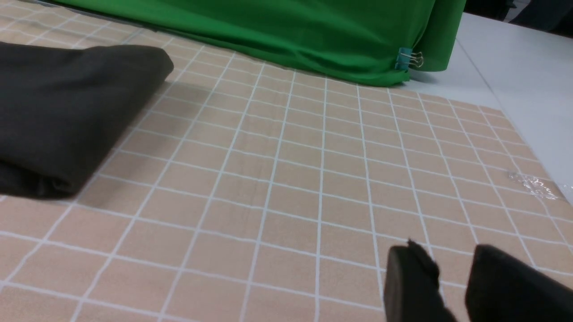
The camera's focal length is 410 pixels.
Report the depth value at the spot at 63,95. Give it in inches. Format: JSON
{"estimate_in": 14.5}
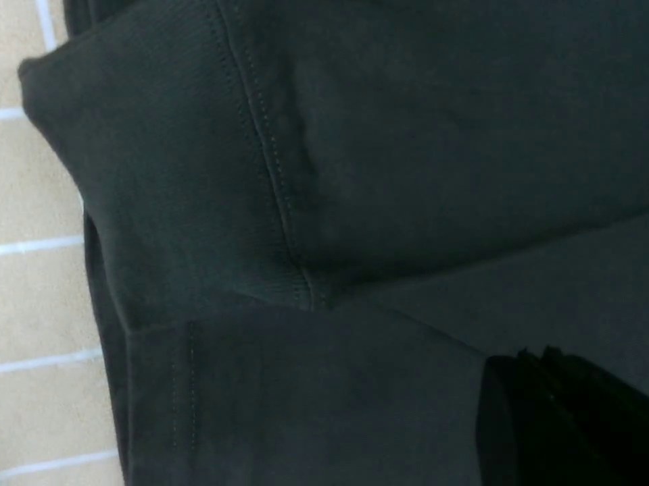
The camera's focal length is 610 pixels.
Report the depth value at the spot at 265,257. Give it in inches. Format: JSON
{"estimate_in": 6.9}
